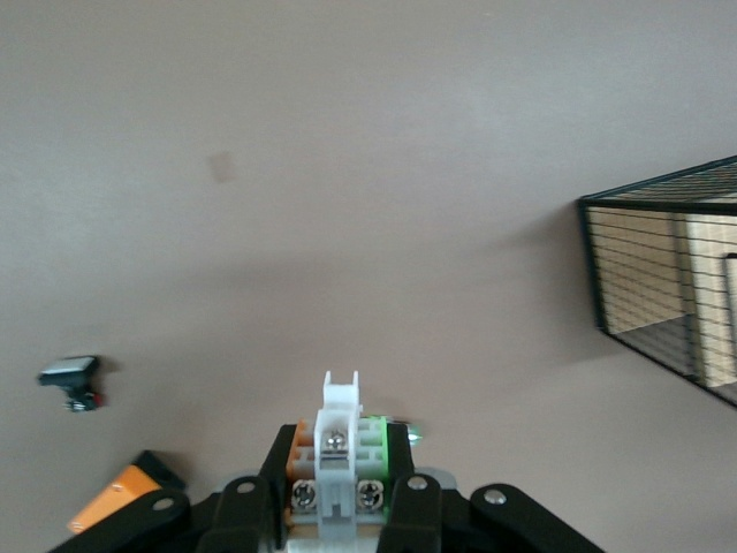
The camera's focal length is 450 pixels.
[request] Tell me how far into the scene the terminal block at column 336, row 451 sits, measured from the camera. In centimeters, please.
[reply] 12.7
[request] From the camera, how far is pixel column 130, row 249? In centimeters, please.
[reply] 48.1
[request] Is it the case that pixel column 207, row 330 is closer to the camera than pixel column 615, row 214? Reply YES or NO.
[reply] NO
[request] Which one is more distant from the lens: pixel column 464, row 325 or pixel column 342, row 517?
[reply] pixel column 464, row 325
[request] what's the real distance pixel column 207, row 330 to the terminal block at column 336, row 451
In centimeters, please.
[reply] 41.4
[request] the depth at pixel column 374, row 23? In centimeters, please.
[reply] 44.3
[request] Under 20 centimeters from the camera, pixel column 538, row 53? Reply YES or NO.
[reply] NO
